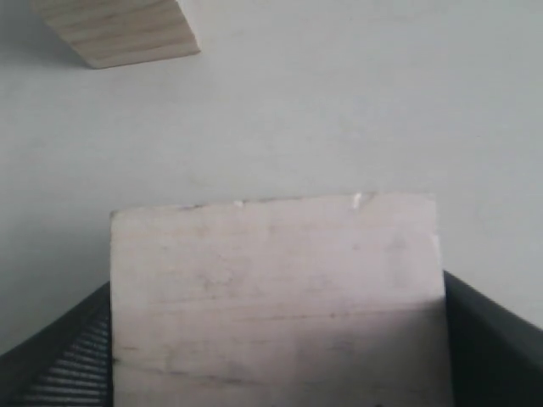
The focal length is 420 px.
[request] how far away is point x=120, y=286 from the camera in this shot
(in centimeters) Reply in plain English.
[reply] Measured from the camera, point x=120, y=286 is 11.4 centimeters away.
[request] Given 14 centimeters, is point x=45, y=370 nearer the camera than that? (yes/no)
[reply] yes
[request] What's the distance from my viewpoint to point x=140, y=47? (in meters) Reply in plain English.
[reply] The depth of point x=140, y=47 is 0.216 meters.
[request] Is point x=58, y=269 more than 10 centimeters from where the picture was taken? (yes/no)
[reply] yes
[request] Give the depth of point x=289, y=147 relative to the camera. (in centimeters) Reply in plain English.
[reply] Along the camera's viewing axis, point x=289, y=147 is 21.2 centimeters out.
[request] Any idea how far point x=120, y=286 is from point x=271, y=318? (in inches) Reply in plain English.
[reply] The distance separating point x=120, y=286 and point x=271, y=318 is roughly 1.6 inches.
